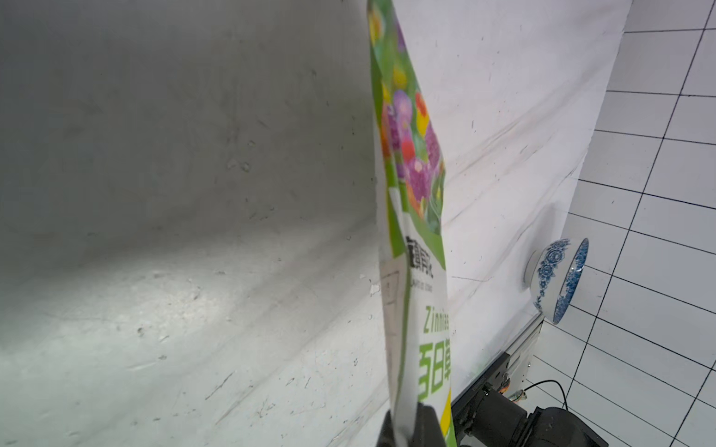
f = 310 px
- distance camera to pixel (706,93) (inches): 15.7
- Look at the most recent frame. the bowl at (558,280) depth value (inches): 15.3
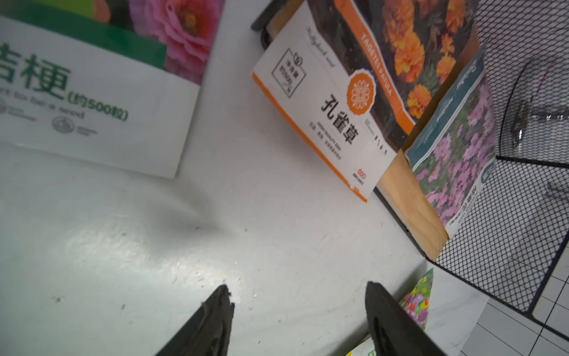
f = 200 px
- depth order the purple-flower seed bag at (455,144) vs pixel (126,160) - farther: purple-flower seed bag at (455,144)
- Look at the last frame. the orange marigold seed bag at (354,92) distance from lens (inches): 4.3
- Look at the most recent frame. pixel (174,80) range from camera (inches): 3.4
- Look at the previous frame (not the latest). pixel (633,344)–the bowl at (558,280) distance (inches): 12.2
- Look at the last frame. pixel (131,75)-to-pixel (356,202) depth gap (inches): 3.4
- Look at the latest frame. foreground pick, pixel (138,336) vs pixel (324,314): pixel (138,336)
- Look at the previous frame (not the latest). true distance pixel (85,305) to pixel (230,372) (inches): 2.4
